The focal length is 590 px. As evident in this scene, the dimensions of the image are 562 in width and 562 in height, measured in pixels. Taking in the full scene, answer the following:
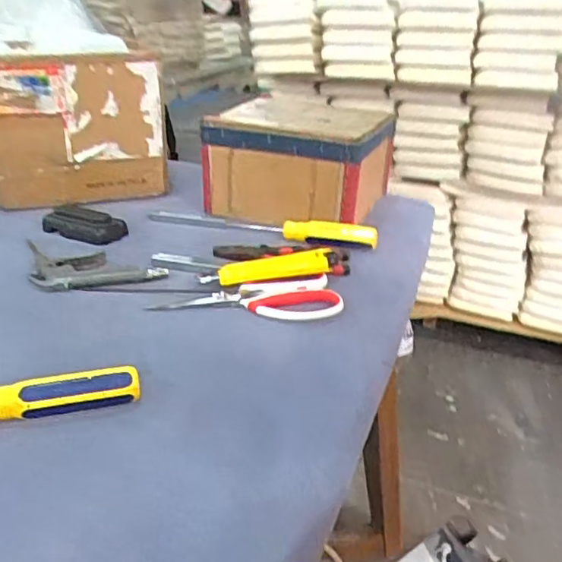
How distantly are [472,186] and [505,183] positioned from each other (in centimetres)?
9.1

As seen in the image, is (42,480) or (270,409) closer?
(42,480)

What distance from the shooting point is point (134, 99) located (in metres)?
0.814

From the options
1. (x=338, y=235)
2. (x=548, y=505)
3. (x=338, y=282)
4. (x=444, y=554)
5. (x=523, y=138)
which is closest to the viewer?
(x=444, y=554)

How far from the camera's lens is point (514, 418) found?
1612 millimetres

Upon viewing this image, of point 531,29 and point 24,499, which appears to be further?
point 531,29

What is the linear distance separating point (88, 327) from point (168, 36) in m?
2.150

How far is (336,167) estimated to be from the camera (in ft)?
2.318

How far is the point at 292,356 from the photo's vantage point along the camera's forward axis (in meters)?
0.521

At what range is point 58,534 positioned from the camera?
1.102 ft

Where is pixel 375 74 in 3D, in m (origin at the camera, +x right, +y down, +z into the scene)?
(0.247, -0.538, 1.534)

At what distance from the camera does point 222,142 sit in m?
0.768

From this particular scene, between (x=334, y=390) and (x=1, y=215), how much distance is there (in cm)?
56.1

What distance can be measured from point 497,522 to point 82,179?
3.664 ft

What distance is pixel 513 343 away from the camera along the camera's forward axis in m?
1.856

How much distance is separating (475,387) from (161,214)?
47.52 inches

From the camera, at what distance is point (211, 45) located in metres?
2.523

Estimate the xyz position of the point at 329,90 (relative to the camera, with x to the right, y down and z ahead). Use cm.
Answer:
(13.6, -52.6, 162.7)

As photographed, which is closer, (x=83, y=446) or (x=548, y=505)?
(x=83, y=446)

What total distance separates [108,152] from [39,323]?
34.7 cm

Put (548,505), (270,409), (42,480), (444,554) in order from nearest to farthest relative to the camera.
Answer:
(444,554) → (42,480) → (270,409) → (548,505)

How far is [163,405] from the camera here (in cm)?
44.6

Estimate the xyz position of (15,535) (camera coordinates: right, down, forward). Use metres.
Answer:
(-0.152, 0.146, 0.338)
